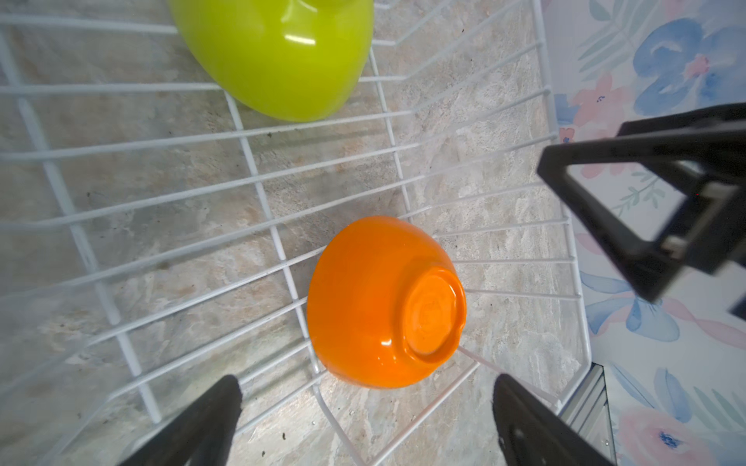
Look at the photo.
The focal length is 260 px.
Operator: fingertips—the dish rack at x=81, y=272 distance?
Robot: Looks like 154mm.
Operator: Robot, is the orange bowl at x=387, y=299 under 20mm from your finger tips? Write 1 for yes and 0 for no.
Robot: 0
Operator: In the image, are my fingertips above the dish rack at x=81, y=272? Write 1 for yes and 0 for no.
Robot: 0.
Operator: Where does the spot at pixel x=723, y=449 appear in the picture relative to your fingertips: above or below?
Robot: In the picture, the spot at pixel x=723, y=449 is below the fingertips.
